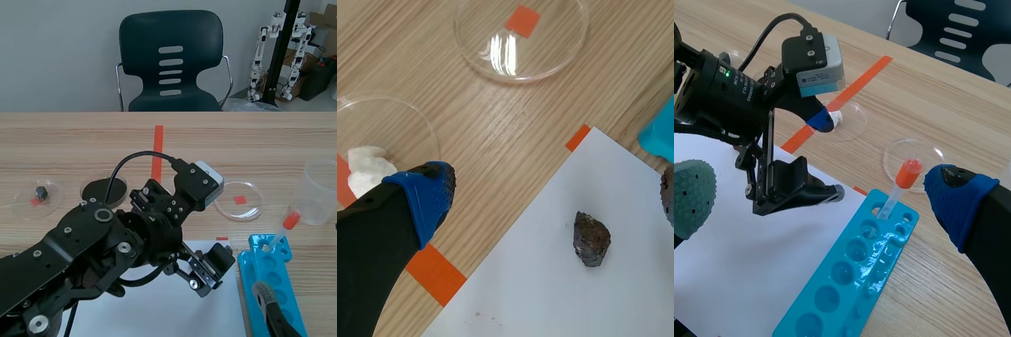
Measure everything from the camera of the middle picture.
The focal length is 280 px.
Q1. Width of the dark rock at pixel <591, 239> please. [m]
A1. 0.019 m

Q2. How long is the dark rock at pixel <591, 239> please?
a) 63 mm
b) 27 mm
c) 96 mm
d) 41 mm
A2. b

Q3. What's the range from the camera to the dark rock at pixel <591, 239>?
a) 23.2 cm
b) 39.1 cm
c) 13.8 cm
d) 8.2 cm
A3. c

